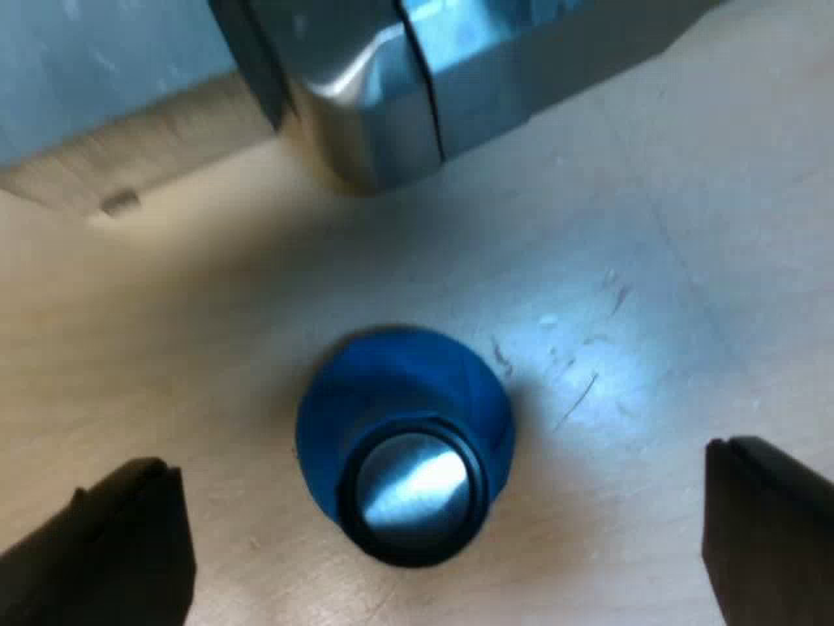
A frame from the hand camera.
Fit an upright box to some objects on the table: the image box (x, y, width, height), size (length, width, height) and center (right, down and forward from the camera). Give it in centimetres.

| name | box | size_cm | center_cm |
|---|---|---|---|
| blue bottle | [296, 329, 219, 238] | [5.0, 3.7, 7.0] | [-0.2, 2.2, 15.7] |

